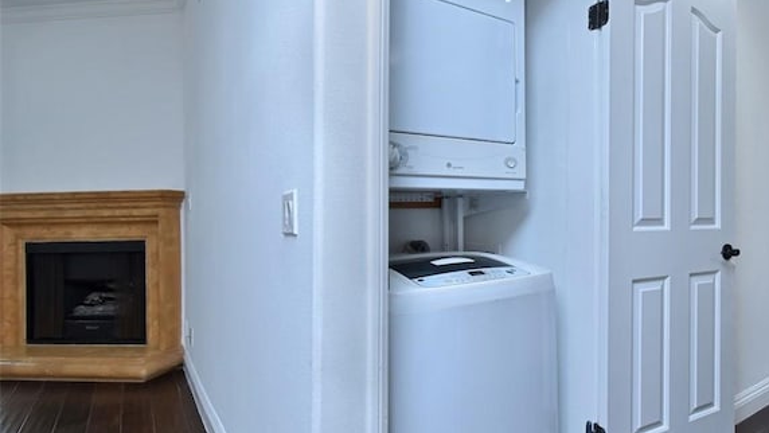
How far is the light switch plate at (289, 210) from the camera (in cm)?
122.5
